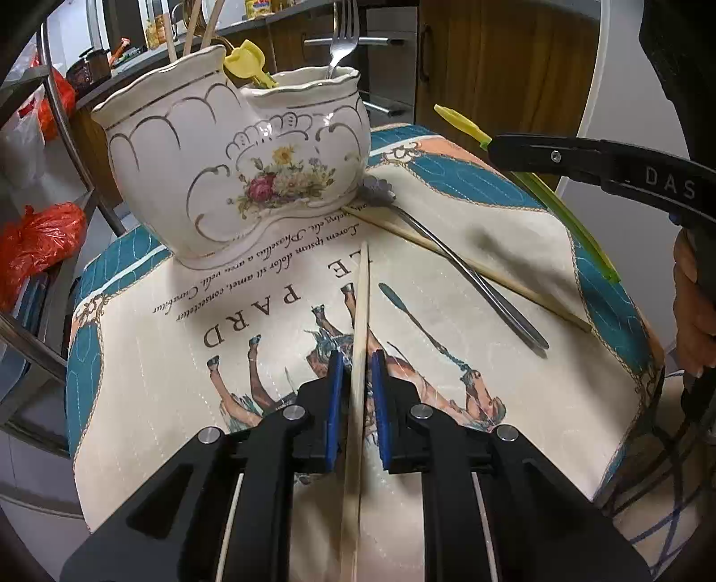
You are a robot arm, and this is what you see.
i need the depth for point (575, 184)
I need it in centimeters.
26.8 cm

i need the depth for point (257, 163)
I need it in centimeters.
13.7 cm

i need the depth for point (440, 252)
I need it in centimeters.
17.0 cm

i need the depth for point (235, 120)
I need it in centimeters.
11.4 cm

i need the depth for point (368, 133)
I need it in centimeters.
16.5 cm

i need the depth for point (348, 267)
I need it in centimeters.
16.6 cm

